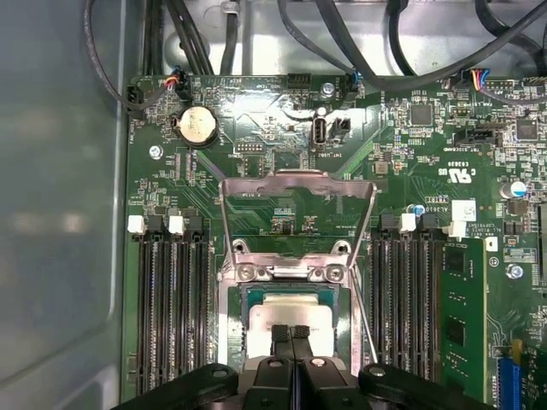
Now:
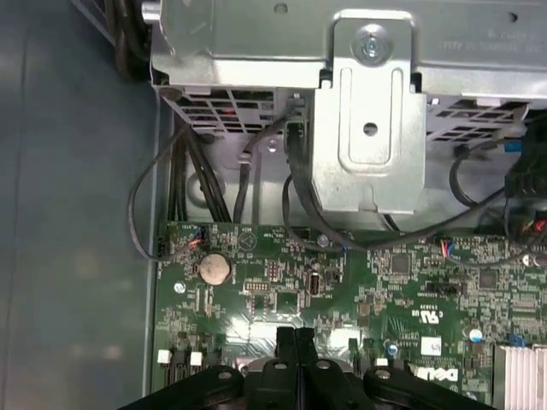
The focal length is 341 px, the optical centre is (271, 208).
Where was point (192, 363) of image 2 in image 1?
[172, 230]
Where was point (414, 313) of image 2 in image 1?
[441, 171]
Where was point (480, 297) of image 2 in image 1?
[519, 150]
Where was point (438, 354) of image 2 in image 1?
[473, 219]
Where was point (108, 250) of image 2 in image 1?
[51, 37]
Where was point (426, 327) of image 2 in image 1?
[457, 188]
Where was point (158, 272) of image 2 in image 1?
[130, 136]
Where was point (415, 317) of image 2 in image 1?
[443, 176]
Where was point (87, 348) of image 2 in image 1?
[16, 138]
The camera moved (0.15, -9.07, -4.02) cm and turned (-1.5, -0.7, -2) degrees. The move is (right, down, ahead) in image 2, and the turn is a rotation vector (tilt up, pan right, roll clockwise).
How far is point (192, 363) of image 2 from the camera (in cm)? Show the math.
In image 1: (172, 230)
Lens distortion: small
Without the rotation = (172, 230) rotated by (1.5, 0.7, 2) degrees = (176, 218)
Parallax in y = 218 - 363 = -145 px
Pixels from centre = 218 - 208 = 10 px
Depth = (focal length * move down - pixels from centre * move ahead) / parallax = (341 * (-9.07) - 10 * (-4.02)) / (-145) = (-3092.87 - (-40.2)) / (-145) = -3052.67 / (-145) = 21.1 cm
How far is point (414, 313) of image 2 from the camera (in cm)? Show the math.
In image 1: (441, 171)
Lens distortion: small
Without the rotation = (441, 171) rotated by (1.5, 0.7, 2) degrees = (448, 168)
Parallax in y = 168 - 313 = -145 px
Pixels from centre = 168 - 208 = -40 px
Depth = (focal length * move down - pixels from centre * move ahead) / parallax = (341 * (-9.07) - (-40) * (-4.02)) / (-145) = (-3092.87 - 160.8) / (-145) = -3253.67 / (-145) = 22.4 cm
